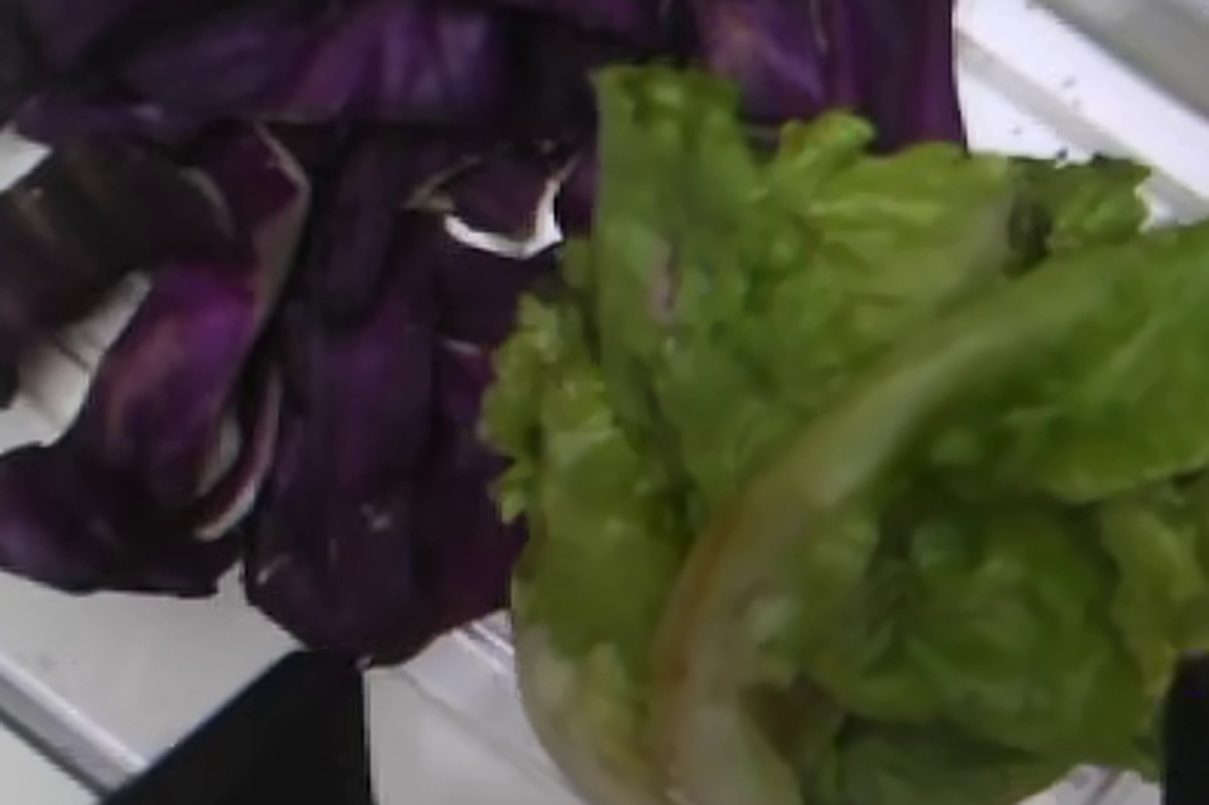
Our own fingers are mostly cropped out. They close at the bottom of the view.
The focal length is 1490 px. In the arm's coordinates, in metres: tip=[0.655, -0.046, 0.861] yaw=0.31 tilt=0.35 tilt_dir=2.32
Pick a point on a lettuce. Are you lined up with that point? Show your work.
Lettuce: pixel (959, 482)
Going straight down, the gripper lands at: (831, 626)
Offset right in the picture: about 0.015 m
Offset up in the picture: about 0.016 m
Picture right, in the arm's axes = (cos(yaw), sin(yaw)) = (cos(0.31), sin(0.31)) = (0.952, 0.305)
Picture up, in the arm's axes = (-sin(yaw), cos(yaw)) = (-0.305, 0.952)
Move = offset right * picture right + offset up * picture up = 0.015 * (0.952, 0.305) + 0.016 * (-0.305, 0.952) = (0.009, 0.020) m
Goal = tip + move = (0.655, -0.046) + (0.009, 0.020) = (0.664, -0.026) m
Distance to move = sqrt(0.009^2 + 0.020^2) = 0.022 m
Lined up (within 0.02 m)? 0.022 >= 0.02, so no
